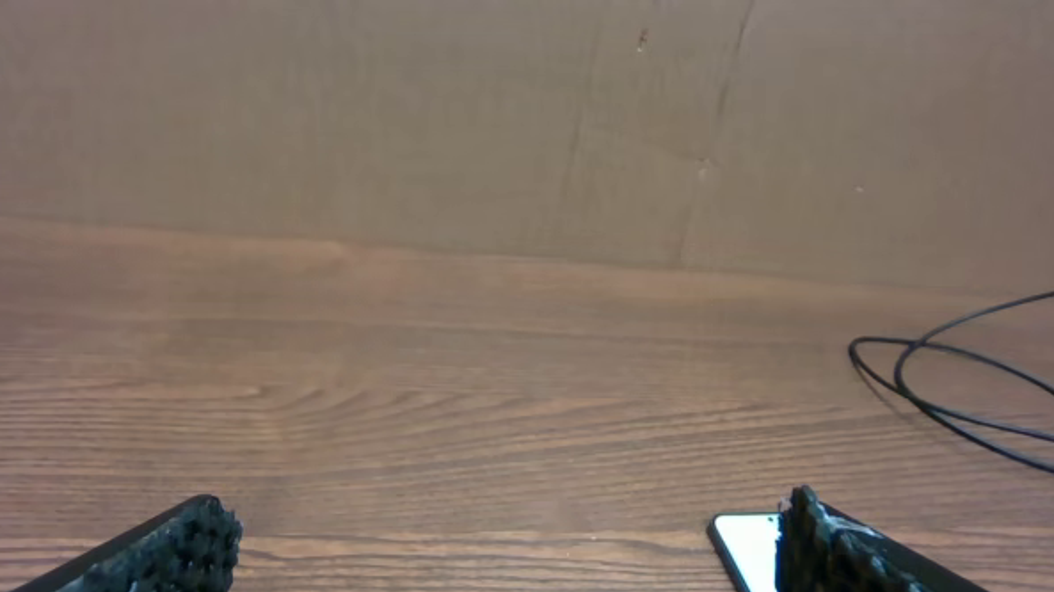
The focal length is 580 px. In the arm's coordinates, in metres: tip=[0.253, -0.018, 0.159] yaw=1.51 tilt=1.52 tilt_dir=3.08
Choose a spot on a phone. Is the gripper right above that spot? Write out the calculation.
Phone: at (745, 532)
Going straight down, the gripper lands: below the image
Gap right in the image: about 0.158 m
Gap up in the image: about 0.158 m
Image right, in the arm's axes = (cos(yaw), sin(yaw)) = (cos(1.51), sin(1.51)) = (0.061, 0.998)
Image up, in the arm's axes = (-sin(yaw), cos(yaw)) = (-0.998, 0.061)
Move = gap right * image right + gap up * image up = 0.158 * (0.061, 0.998) + 0.158 * (-0.998, 0.061) = (-0.148, 0.167) m
Target = tip + move = (0.253, -0.018) + (-0.148, 0.167) = (0.105, 0.149) m
Length of the move = sqrt((-0.148)^2 + 0.167^2) = 0.223 m
Lined up (within 0.02 m)? 0.223 >= 0.02, so no
